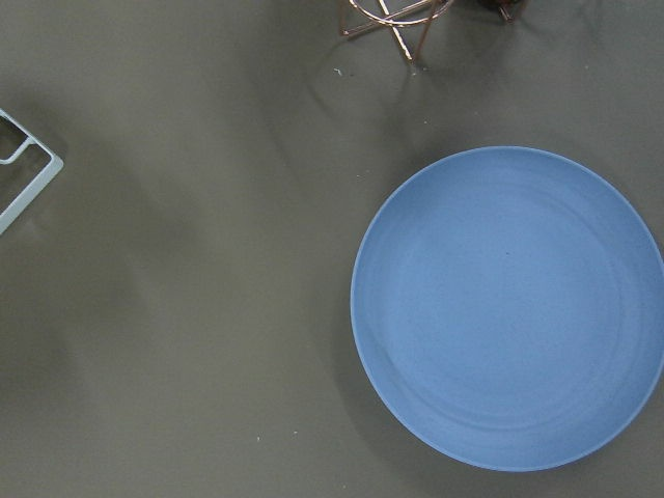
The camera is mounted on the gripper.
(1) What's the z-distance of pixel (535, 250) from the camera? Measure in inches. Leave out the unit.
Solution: 14.5
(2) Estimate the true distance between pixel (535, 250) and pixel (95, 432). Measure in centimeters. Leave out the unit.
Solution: 35.0
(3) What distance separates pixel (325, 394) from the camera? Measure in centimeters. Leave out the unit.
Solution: 35.2
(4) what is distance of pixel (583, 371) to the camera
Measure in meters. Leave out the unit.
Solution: 0.353
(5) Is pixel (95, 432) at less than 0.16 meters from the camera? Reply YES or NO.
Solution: NO
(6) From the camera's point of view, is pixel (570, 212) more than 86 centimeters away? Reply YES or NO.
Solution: NO
